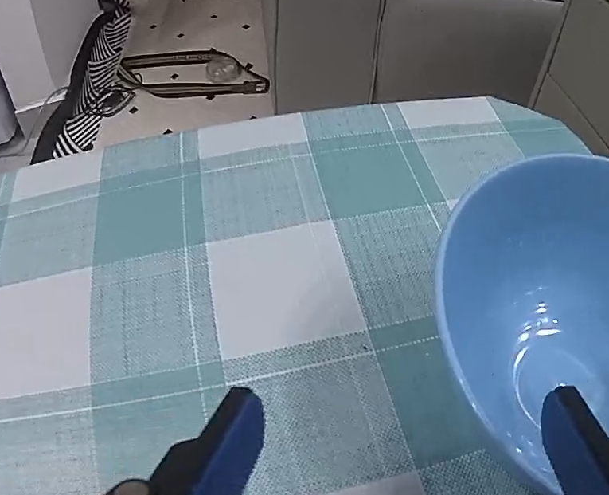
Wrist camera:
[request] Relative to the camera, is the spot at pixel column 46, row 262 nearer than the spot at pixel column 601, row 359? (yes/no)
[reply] no
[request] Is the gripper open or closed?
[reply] Open
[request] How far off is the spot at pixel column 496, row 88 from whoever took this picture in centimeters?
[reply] The spot at pixel column 496, row 88 is at a depth of 90.9 cm.
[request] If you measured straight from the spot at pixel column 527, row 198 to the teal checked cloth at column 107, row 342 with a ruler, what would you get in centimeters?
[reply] The direct distance between the spot at pixel column 527, row 198 and the teal checked cloth at column 107, row 342 works out to 22.5 cm.
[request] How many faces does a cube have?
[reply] Six
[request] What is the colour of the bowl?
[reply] Blue
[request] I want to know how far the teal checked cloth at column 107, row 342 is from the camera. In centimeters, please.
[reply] Along the camera's viewing axis, the teal checked cloth at column 107, row 342 is 24.9 cm out.
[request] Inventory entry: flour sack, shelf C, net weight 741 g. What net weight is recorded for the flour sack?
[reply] 741 g
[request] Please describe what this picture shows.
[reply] A blue bowl rests on a table covered with a checked cloth in teal and white, with the tips of a gripper visible at the bottom and a patterned floor in the background.
